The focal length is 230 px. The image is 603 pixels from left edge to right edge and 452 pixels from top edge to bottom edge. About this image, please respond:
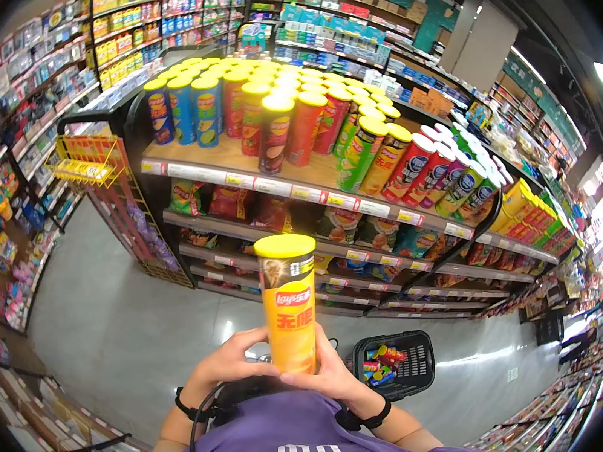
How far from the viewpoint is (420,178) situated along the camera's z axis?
573mm

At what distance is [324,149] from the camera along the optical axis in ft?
2.28

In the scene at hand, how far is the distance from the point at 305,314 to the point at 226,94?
598 mm

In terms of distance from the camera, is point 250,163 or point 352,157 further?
point 250,163

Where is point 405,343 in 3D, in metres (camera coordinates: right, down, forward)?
(0.724, 0.814, 1.340)

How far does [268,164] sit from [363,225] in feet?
1.50

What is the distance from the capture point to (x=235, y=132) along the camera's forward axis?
0.65 meters

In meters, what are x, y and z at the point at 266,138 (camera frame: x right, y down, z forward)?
(-0.082, -0.207, 0.517)

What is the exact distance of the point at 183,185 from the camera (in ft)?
2.25

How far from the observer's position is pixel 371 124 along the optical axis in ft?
1.56

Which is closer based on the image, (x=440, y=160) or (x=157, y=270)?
(x=440, y=160)

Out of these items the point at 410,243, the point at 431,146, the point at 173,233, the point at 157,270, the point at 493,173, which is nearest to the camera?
the point at 431,146

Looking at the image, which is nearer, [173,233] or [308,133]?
[308,133]

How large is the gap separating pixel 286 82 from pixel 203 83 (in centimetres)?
22.0

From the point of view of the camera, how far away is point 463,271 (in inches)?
39.70

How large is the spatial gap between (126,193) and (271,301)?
738 mm

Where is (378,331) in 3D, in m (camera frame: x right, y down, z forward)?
(0.657, 0.892, 1.752)

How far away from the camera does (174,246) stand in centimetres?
100.9

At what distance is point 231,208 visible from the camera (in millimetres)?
795

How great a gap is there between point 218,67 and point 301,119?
13.39 inches

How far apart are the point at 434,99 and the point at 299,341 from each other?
1252 mm

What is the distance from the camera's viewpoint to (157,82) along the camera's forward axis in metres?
0.46

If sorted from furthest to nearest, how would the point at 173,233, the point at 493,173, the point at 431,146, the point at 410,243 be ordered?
the point at 173,233 > the point at 410,243 > the point at 493,173 > the point at 431,146
